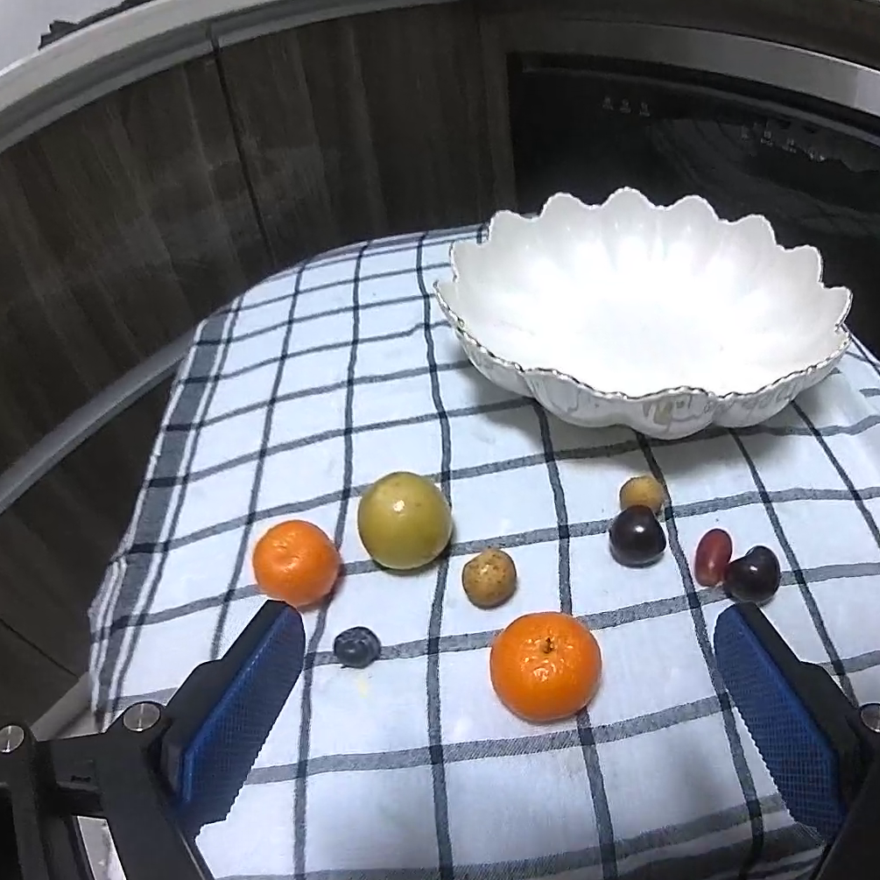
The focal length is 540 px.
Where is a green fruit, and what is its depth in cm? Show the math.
Location: (404, 521)
Edge pixels: (377, 481), (432, 563)
Size in the image = √((432 − 377)² + (563 − 481)²) = 99 px
Actual size ≈ 4.9 cm
Distance = focal length × actual size / size in the image = 540 × 4.9 / 99 = 26.7 cm
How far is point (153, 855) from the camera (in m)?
0.04
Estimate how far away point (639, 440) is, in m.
0.32
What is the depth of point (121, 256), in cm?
44.0
